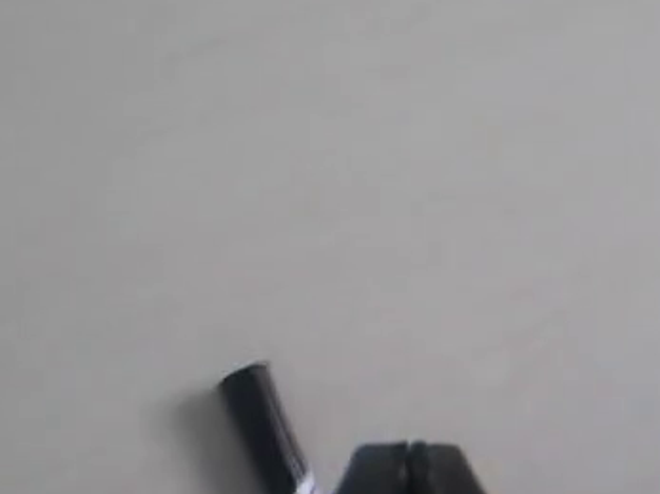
Guess how far the spot at (387, 177) is from the lens.
Answer: Roughly 33.9 cm.
distance from camera to the spot at (352, 114)?
Answer: Looks like 34.6 cm.
How far is the spot at (352, 114) from the spot at (204, 54)?
Answer: ~5.8 cm
So how far away from us is the spot at (419, 257) in this picture?
Answer: Estimated at 33.0 cm.
How far is the spot at (134, 52) from the spot at (168, 323)?
Answer: 10.1 cm
what is distance between the spot at (387, 177) and the spot at (14, 474)
Answer: Roughly 15.6 cm.
Depth ordering question: the spot at (14, 474) in front of the spot at (134, 52) relative to the camera? True or false?
Answer: true
